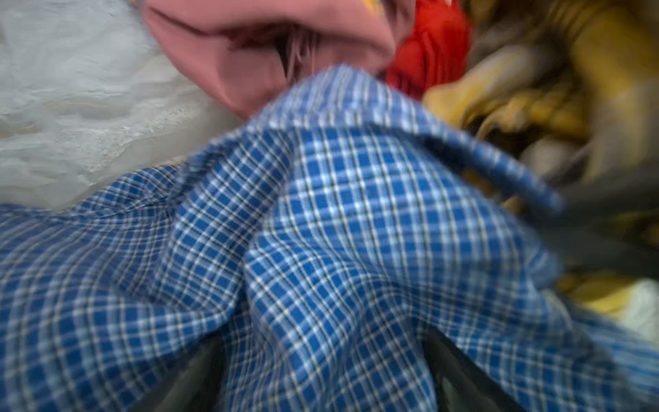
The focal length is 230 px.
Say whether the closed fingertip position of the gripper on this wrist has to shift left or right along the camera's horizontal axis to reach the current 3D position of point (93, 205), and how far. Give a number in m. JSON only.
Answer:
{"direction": "left", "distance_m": 0.129}

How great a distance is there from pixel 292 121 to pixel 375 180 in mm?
28

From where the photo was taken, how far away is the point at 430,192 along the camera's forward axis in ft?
0.209

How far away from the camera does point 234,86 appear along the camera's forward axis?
0.437 feet

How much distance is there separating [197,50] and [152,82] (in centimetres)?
9.1

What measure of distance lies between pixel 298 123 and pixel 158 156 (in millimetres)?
140

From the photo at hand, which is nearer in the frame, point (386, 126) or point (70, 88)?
point (386, 126)

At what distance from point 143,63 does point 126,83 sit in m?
0.023

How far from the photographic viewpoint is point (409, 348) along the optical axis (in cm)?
7.1

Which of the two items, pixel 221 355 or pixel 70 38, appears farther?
pixel 70 38

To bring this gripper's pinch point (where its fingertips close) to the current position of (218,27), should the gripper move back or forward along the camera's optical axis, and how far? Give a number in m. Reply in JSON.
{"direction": "forward", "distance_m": 0.019}

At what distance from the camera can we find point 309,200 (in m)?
0.063

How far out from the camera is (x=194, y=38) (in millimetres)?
114

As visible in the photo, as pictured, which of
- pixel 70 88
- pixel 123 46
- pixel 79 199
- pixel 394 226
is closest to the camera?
pixel 394 226

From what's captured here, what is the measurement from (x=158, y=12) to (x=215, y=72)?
30mm

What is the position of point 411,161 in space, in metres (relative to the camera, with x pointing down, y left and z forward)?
(-0.013, -0.025, 0.065)

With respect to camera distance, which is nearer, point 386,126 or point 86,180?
point 386,126

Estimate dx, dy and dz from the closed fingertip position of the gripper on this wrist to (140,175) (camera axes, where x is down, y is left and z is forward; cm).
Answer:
(-6.9, 10.2, 3.5)

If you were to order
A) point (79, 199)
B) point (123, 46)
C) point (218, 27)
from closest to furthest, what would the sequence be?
point (218, 27)
point (79, 199)
point (123, 46)

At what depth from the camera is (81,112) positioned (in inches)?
6.02

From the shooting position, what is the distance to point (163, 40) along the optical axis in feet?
0.366

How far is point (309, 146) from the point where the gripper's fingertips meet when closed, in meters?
0.074

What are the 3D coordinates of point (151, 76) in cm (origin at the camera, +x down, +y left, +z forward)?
(-9.7, 13.2, 17.8)

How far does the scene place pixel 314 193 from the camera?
6.3 cm

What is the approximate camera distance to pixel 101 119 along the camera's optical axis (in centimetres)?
15.5

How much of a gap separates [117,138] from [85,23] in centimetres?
10.8

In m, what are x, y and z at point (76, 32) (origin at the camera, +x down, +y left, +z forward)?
(-0.127, 0.187, 0.175)
